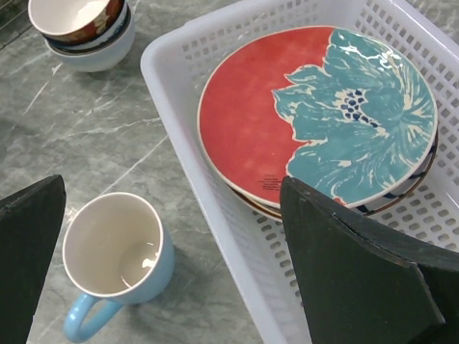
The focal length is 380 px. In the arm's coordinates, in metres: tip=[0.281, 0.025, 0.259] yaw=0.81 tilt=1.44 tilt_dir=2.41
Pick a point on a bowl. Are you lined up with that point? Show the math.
Bowl: at (76, 0)
Going straight down, the gripper lands at: (223, 296)
Error right in the picture ≈ -0.162 m
Error up in the picture ≈ 0.337 m
Picture right, in the arm's axes = (cos(yaw), sin(yaw)) = (cos(0.81), sin(0.81)) = (0.689, 0.724)
Picture up, in the arm's axes = (-sin(yaw), cos(yaw)) = (-0.724, 0.689)
Move = error right × picture right + error up × picture up = -0.162 × (0.689, 0.724) + 0.337 × (-0.724, 0.689) = (-0.356, 0.115) m
Target = tip + move = (0.281, 0.025) + (-0.356, 0.115) = (-0.075, 0.140) m
Distance to move = √((-0.356)² + 0.115²) = 0.374 m
Lined up (within 0.02 m)? 0.374 ≥ 0.02, so no
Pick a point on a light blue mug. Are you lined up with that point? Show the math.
Light blue mug: at (117, 244)
Going straight down, the gripper lands at: (223, 296)
Error right in the picture ≈ -0.096 m
Error up in the picture ≈ 0.043 m
Picture right, in the arm's axes = (cos(yaw), sin(yaw)) = (cos(0.81), sin(0.81)) = (0.689, 0.724)
Picture up, in the arm's axes = (-sin(yaw), cos(yaw)) = (-0.724, 0.689)
Move = error right × picture right + error up × picture up = -0.096 × (0.689, 0.724) + 0.043 × (-0.724, 0.689) = (-0.097, -0.040) m
Target = tip + move = (0.281, 0.025) + (-0.097, -0.040) = (0.184, -0.015) m
Distance to move = √((-0.097)² + (-0.040)²) = 0.105 m
Lined up (within 0.02 m)? 0.105 ≥ 0.02, so no
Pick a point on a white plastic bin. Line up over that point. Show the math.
White plastic bin: at (443, 213)
Going straight down, the gripper lands at: (223, 296)
Error right in the picture ≈ 0.214 m
Error up in the picture ≈ 0.068 m
Picture right, in the arm's axes = (cos(yaw), sin(yaw)) = (cos(0.81), sin(0.81)) = (0.689, 0.724)
Picture up, in the arm's axes = (-sin(yaw), cos(yaw)) = (-0.724, 0.689)
Move = error right × picture right + error up × picture up = 0.214 × (0.689, 0.724) + 0.068 × (-0.724, 0.689) = (0.098, 0.202) m
Target = tip + move = (0.281, 0.025) + (0.098, 0.202) = (0.379, 0.227) m
Distance to move = √(0.098² + 0.202²) = 0.225 m
Lined up before the move (within 0.02 m)? 0.225 ≥ 0.02, so no
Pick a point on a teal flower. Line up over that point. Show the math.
Teal flower: at (362, 109)
Going straight down, the gripper lands at: (223, 296)
Error right in the picture ≈ 0.145 m
Error up in the picture ≈ 0.152 m
Picture right, in the arm's axes = (cos(yaw), sin(yaw)) = (cos(0.81), sin(0.81)) = (0.689, 0.724)
Picture up, in the arm's axes = (-sin(yaw), cos(yaw)) = (-0.724, 0.689)
Move = error right × picture right + error up × picture up = 0.145 × (0.689, 0.724) + 0.152 × (-0.724, 0.689) = (-0.010, 0.210) m
Target = tip + move = (0.281, 0.025) + (-0.010, 0.210) = (0.271, 0.235) m
Distance to move = √((-0.010)² + 0.210²) = 0.210 m
Lined up before the move (within 0.02 m)? 0.210 ≥ 0.02, so no
